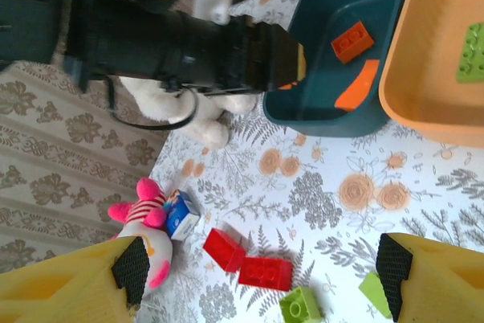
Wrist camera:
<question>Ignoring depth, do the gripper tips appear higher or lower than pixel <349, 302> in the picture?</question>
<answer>higher</answer>
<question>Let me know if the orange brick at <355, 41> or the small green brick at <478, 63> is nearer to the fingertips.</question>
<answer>the small green brick</answer>
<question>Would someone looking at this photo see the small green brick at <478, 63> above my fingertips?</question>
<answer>yes</answer>
